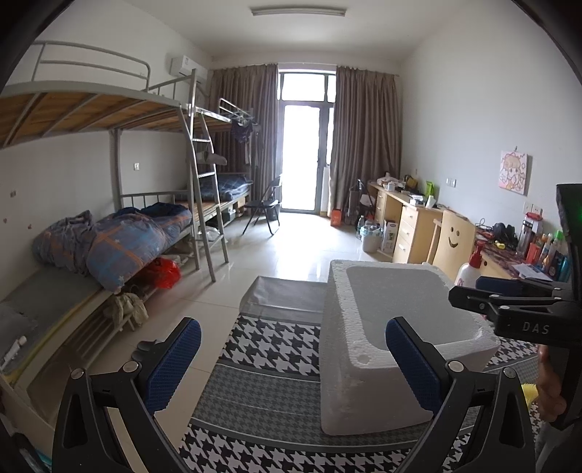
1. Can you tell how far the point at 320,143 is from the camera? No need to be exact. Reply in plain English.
The camera is separated from the point at 320,143 by 349 centimetres.
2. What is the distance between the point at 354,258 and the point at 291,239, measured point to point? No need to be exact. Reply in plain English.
The point at 291,239 lies at a distance from the point at 354,258 of about 85 centimetres.
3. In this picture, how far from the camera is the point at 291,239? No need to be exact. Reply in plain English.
From where the picture was taken, the point at 291,239 is about 287 centimetres away.
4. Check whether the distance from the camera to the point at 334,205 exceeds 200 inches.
no
